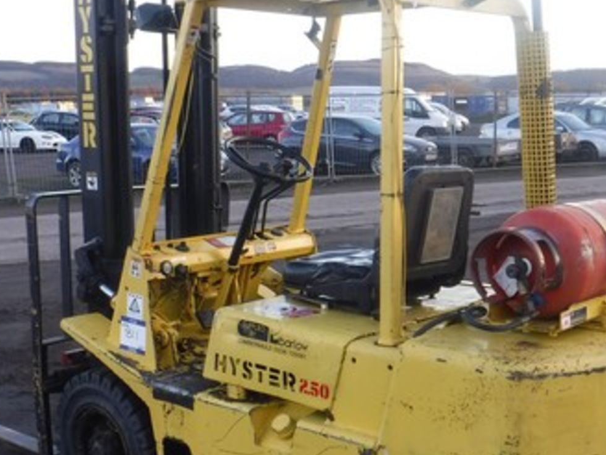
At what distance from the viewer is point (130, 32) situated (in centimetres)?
581

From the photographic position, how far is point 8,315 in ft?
34.4

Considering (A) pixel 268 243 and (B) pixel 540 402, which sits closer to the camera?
(B) pixel 540 402

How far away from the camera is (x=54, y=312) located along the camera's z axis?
419 inches

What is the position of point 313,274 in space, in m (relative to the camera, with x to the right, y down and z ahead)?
(0.05, 0.21, 4.71)

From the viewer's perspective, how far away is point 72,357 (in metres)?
6.06

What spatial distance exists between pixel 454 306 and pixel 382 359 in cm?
65

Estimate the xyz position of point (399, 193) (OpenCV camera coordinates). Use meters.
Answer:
(0.36, -0.12, 4.01)

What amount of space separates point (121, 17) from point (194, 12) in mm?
1038

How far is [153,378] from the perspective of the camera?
5.01 m

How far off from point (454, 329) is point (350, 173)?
69.6 feet

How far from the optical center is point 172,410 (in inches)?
193

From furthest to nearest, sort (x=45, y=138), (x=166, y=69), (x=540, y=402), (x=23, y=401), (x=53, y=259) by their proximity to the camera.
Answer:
(x=45, y=138) → (x=53, y=259) → (x=23, y=401) → (x=166, y=69) → (x=540, y=402)

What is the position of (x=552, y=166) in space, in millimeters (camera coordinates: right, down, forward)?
(981, -238, 4269)

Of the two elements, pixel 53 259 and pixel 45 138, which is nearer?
pixel 53 259

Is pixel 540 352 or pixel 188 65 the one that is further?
pixel 188 65

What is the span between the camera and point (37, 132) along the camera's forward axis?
113 ft

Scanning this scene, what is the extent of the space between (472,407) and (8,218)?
15785 mm

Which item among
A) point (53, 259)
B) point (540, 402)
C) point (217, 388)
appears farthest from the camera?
point (53, 259)

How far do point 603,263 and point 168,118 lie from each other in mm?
2067

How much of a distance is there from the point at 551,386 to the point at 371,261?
115 cm

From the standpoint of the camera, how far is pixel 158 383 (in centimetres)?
496

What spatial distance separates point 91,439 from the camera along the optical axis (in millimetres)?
5555
